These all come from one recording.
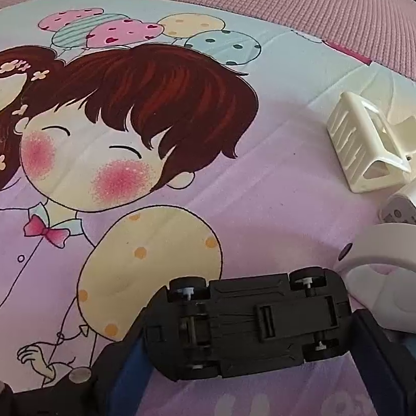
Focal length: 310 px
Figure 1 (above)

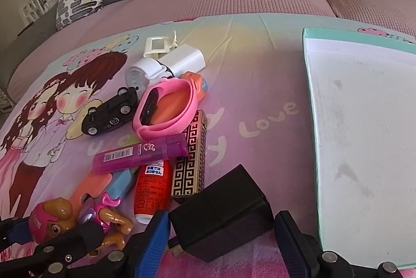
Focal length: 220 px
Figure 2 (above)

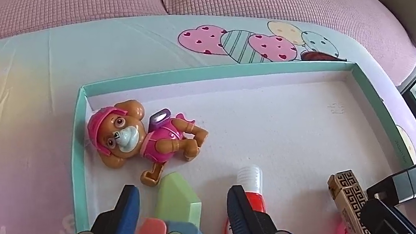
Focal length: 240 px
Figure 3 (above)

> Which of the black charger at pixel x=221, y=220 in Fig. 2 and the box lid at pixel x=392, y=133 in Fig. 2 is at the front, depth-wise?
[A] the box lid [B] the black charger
B
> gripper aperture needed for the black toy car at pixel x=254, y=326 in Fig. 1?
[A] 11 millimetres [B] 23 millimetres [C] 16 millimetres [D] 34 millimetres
D
